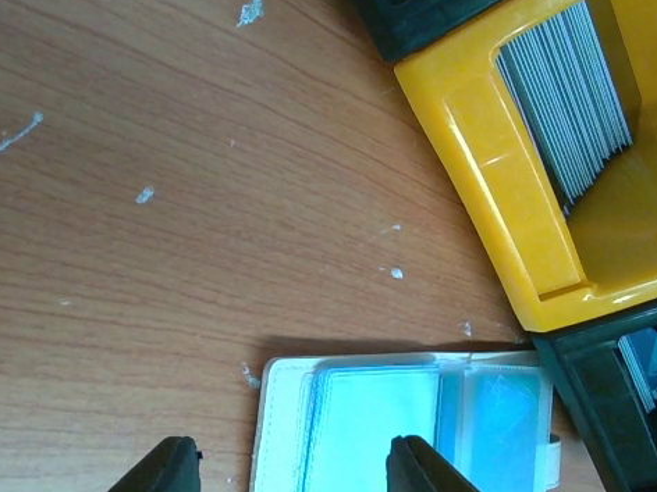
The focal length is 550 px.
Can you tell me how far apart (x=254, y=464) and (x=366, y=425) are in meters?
0.04

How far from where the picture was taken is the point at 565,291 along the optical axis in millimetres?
212

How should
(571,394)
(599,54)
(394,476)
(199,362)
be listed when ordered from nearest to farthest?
(394,476) → (199,362) → (571,394) → (599,54)

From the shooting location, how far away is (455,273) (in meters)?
0.24

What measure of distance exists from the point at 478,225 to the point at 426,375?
0.06 m

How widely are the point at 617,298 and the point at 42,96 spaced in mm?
205

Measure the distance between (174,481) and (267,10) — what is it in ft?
0.51

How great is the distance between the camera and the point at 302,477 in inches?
7.33

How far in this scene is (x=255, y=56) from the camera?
0.18 metres

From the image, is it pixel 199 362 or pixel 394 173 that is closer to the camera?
pixel 199 362

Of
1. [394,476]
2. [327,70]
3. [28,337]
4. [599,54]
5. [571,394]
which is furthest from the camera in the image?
[599,54]

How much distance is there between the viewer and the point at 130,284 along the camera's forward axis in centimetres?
15.7

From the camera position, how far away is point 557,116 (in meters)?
0.25

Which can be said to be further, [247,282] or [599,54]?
[599,54]

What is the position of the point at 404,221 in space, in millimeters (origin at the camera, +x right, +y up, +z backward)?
(30, 9, -221)

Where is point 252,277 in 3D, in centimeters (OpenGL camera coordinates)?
(-2.5, -1.1, -18.1)

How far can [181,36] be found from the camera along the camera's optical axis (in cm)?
16.7

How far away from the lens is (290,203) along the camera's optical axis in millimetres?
190

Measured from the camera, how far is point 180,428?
166mm

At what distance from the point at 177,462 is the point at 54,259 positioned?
8.9 cm

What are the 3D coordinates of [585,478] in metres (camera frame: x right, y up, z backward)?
(0.138, -0.125, -0.296)

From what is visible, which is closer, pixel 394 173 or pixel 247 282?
pixel 247 282

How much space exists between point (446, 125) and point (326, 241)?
56 millimetres
